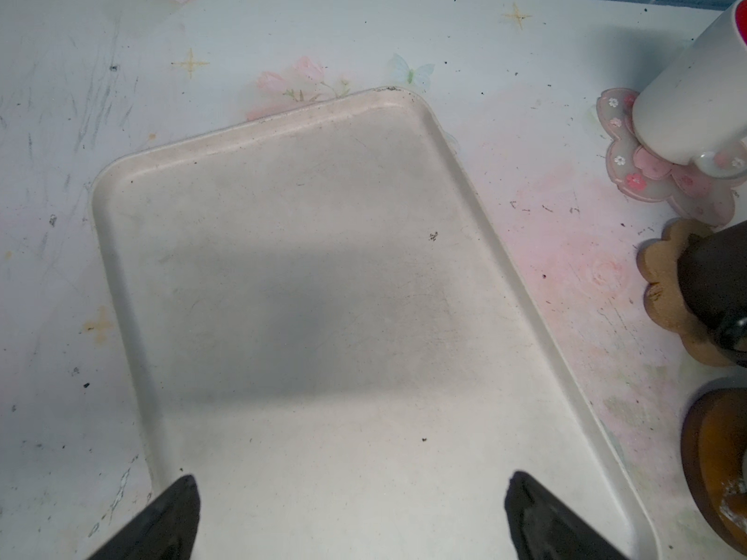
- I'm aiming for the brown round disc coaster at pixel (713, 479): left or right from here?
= right
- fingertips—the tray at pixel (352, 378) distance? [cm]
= 12
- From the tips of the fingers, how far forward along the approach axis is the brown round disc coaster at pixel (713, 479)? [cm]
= 8
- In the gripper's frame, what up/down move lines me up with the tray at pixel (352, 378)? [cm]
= down by 5
